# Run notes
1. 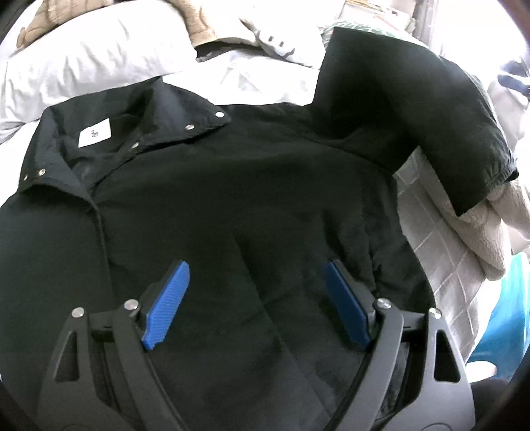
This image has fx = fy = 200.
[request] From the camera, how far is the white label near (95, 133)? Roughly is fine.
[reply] 24cm
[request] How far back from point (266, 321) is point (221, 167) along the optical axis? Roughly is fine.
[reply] 9cm
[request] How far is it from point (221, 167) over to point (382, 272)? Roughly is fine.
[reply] 21cm
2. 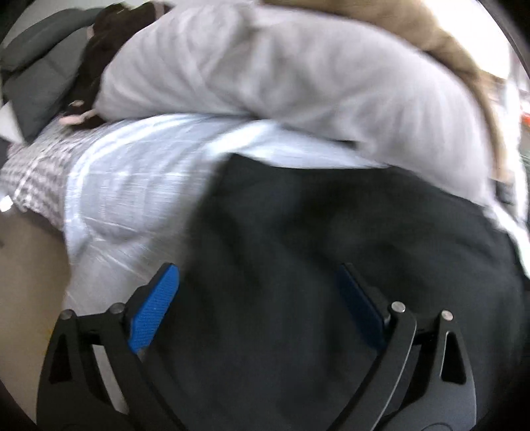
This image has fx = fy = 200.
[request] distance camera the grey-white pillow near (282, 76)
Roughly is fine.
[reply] 24cm
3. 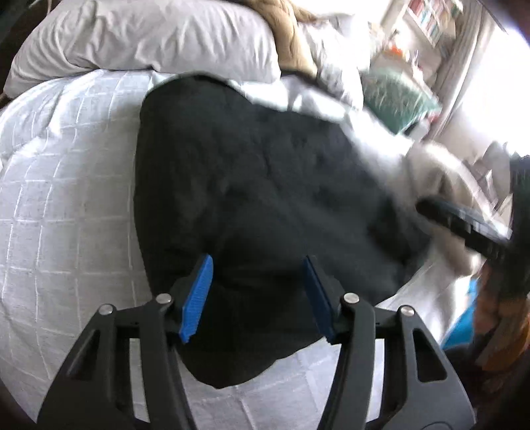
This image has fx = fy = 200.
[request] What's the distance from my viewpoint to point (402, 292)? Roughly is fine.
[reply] 26cm
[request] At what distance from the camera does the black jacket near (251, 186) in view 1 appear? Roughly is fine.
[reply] 23cm
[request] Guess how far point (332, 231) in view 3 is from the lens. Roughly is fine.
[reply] 18cm
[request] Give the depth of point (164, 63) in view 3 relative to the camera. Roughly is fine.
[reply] 35cm
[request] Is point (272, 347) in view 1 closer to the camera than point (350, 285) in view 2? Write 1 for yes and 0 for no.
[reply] 0
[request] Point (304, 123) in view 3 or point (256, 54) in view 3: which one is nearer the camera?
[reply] point (304, 123) in view 3
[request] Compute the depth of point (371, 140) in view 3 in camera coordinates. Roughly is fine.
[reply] 48cm
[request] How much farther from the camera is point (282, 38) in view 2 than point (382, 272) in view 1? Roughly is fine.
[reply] 3cm
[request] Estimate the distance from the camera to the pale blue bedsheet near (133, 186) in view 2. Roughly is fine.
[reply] 22cm
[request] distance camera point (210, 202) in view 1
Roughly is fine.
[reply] 21cm
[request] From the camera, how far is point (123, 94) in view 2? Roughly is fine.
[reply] 27cm
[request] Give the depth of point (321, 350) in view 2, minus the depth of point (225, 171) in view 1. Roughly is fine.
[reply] -11cm
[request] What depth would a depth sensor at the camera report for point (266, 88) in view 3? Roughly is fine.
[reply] 46cm
